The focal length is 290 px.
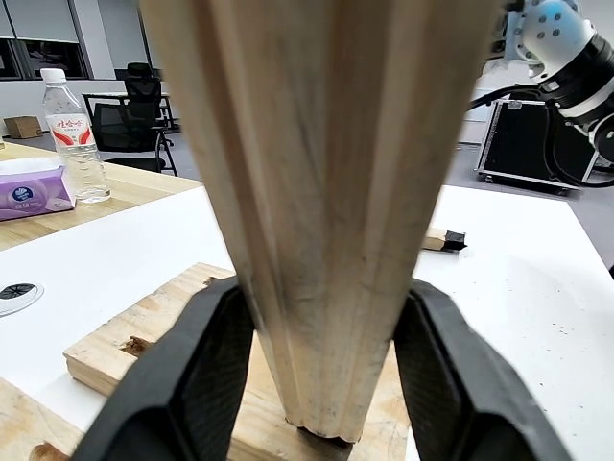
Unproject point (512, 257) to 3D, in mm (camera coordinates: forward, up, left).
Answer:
(388, -5, -261)

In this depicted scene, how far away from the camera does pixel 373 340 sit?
0.08 metres

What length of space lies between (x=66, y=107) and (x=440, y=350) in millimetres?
659

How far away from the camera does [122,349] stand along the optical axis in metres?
0.20

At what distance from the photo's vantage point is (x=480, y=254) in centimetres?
39.4

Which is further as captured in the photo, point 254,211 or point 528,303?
point 528,303

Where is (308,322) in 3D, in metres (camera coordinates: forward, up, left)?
(0.074, -0.017, 0.002)

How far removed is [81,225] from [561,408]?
558 mm

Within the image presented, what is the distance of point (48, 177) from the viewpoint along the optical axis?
0.49 meters

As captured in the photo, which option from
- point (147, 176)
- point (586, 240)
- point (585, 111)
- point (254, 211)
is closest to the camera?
point (254, 211)

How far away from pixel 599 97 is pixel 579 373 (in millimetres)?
250

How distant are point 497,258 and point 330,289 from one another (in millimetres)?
395

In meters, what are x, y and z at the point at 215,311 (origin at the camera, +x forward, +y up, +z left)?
(0.068, -0.014, 0.024)

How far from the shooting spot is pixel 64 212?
0.47 meters

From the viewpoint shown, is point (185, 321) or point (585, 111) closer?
point (185, 321)

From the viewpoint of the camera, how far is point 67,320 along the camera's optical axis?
25.6 cm

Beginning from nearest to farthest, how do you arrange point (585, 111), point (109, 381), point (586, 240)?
point (109, 381) < point (585, 111) < point (586, 240)

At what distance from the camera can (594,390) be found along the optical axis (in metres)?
0.22

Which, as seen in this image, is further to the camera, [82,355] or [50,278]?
[50,278]

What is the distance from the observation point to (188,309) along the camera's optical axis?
0.225 feet

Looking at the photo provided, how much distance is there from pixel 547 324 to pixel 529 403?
0.29m

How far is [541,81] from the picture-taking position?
0.921 feet

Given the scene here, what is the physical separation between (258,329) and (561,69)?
1.164 ft
